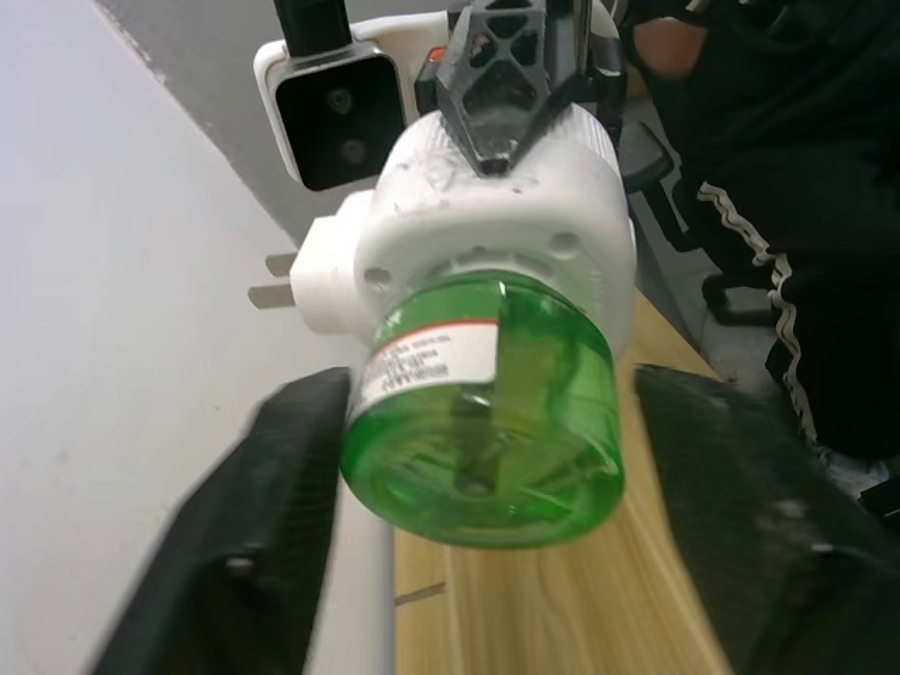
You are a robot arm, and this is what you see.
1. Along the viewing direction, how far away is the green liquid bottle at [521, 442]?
82 millimeters from the camera.
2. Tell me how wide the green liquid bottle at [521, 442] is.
About 41 millimeters, judging by the image.
